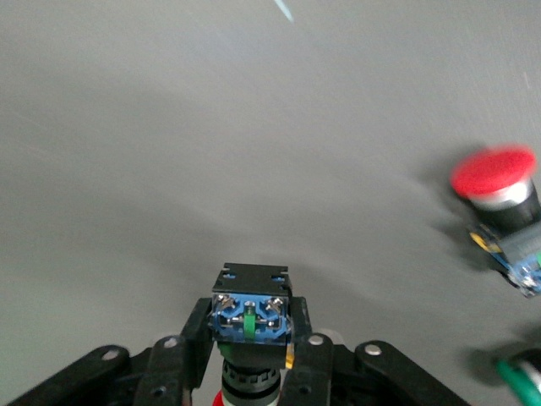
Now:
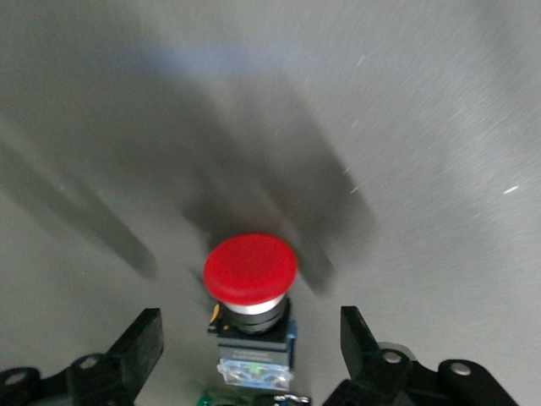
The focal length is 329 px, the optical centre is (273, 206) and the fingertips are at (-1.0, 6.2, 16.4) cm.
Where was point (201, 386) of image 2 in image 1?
[485, 353]
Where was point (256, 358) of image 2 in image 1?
[539, 244]
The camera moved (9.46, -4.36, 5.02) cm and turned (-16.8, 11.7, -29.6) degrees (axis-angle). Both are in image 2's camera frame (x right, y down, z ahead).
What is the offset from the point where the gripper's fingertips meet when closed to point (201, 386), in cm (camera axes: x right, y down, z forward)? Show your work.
Same point in image 1: (485, 353)
Lens distortion: small
Corrected for the turn = (485, 353) rotated by (16.8, -11.7, 29.6) degrees = (328, 298)
Shift in x = 328 − 201 = 127 px
Pixels from centre = 328 − 273 = 55 px
Depth = (focal length × move right − pixels from centre × move ahead) ÷ shift = (329 × 9.46 − 55 × 5.02) ÷ 127 = (3112.34 − 276.1) ÷ 127 = 2836.24 ÷ 127 = 22.3 cm
Right of the camera = (x − centre x) × depth ÷ focal length = (201 − 273) × 22.3 ÷ 329 = -4.9 cm
Down from the camera = (y − centre y) × depth ÷ focal length = (386 − 206) × 22.3 ÷ 329 = 12.2 cm
Offset = (right, down, depth) − fingertips = (-4.9, 12.2, 22.3) − (-1.0, 6.2, 16.4) = (-3.9, 6.0, 5.9) cm
Between the fingers? no
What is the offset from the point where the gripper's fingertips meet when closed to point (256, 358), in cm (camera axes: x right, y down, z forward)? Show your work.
Same point in image 1: (539, 244)
Lens distortion: small
Corrected for the turn = (539, 244) rotated by (16.8, -11.7, 29.6) degrees = (416, 244)
Shift in x = 416 − 256 = 160 px
Pixels from centre = 416 − 273 = 143 px
Depth = (focal length × move right − pixels from centre × move ahead) ÷ shift = (329 × 9.46 − 143 × 5.02) ÷ 160 = (3112.34 − 717.86) ÷ 160 = 2394.48 ÷ 160 = 15.0 cm
Right of the camera = (x − centre x) × depth ÷ focal length = (256 − 273) × 15.0 ÷ 329 = -0.8 cm
Down from the camera = (y − centre y) × depth ÷ focal length = (358 − 206) × 15.0 ÷ 329 = 6.9 cm
Offset = (right, down, depth) − fingertips = (-0.8, 6.9, 15.0) − (-1.0, 6.2, 16.4) = (0.2, 0.7, -1.4) cm
Between the fingers? yes
